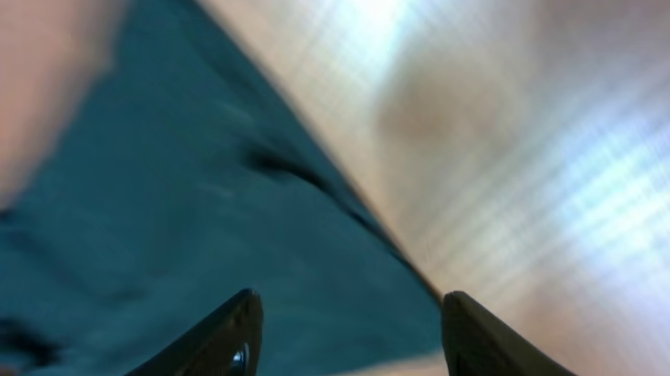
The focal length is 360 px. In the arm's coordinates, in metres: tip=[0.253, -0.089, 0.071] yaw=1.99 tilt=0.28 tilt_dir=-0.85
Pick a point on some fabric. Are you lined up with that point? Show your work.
Fabric: at (188, 205)
Where the gripper would land: (399, 168)
Gap right in the picture ≈ -0.124 m
Gap up in the picture ≈ -0.042 m
Picture right, in the arm's axes = (cos(yaw), sin(yaw)) = (cos(1.99), sin(1.99)) = (-0.407, 0.913)
Picture up, in the arm's axes = (-sin(yaw), cos(yaw)) = (-0.913, -0.407)
Move = gap right × picture right + gap up × picture up = -0.124 × (-0.407, 0.913) + (-0.042) × (-0.913, -0.407) = (0.089, -0.096) m
Goal = tip + move = (0.253, -0.089) + (0.089, -0.096) = (0.342, -0.185) m
Distance to move = √(0.089² + (-0.096)²) = 0.131 m
Lined up (within 0.02 m)? 0.131 ≥ 0.02, so no
